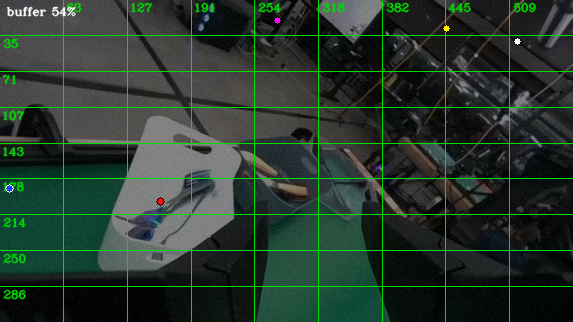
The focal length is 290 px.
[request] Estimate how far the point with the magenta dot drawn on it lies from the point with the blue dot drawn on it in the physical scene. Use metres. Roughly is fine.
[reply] 4.9
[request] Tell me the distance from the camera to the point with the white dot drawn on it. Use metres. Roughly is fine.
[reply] 4.1
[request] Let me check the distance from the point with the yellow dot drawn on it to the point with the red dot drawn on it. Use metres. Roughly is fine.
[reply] 5.3
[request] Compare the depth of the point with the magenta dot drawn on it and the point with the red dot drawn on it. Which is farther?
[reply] point with the magenta dot drawn on it
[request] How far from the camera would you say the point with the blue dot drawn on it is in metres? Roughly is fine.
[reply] 0.3
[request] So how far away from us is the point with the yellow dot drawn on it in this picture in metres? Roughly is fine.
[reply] 4.5
